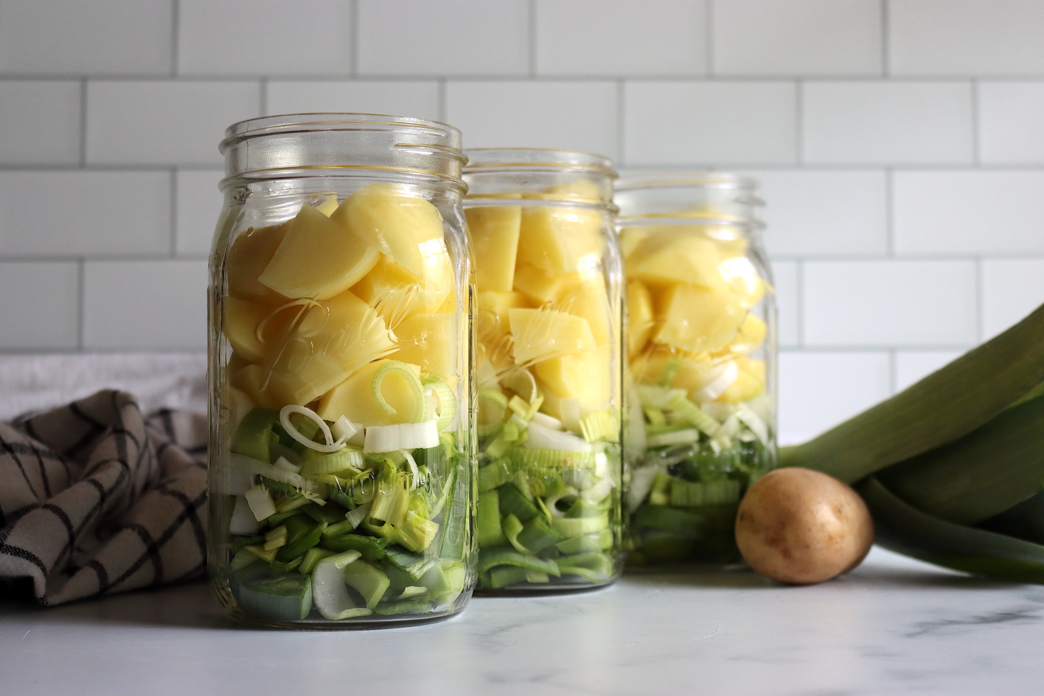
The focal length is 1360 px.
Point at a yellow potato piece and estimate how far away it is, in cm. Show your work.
Pixel: (317, 258)
Edge pixels: (258, 278), (375, 247)
Size in pixels = √((375 - 258)² + (278 - 247)²) = 121 px
Real size ≈ 4.1 cm
Depth = focal length × real size / size in pixels = 1360 × 4.1 / 121 = 46.1 cm
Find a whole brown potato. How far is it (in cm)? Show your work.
Pixel: (803, 527)
Edge pixels: (736, 519), (873, 534)
Size in pixels = √((873 - 736)² + (534 - 519)²) = 138 px
Real size ≈ 5.5 cm
Depth = focal length × real size / size in pixels = 1360 × 5.5 / 138 = 54.2 cm
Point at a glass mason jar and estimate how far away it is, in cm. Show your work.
Pixel: (341, 373)
Edge pixels: (341, 114), (341, 624)
Size in pixels = 624 - 114 = 510 px
Real size ≈ 17.6 cm
Depth = focal length × real size / size in pixels = 1360 × 17.6 / 510 = 46.9 cm
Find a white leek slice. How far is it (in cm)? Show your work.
Pixel: (401, 436)
Edge pixels: (365, 441), (437, 432)
Size in pixels = √((437 - 365)² + (441 - 432)²) = 73 px
Real size ≈ 2.5 cm
Depth = focal length × real size / size in pixels = 1360 × 2.5 / 73 = 46.6 cm
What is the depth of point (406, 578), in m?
0.47
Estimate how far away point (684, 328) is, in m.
0.58
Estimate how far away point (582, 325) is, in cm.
52.8
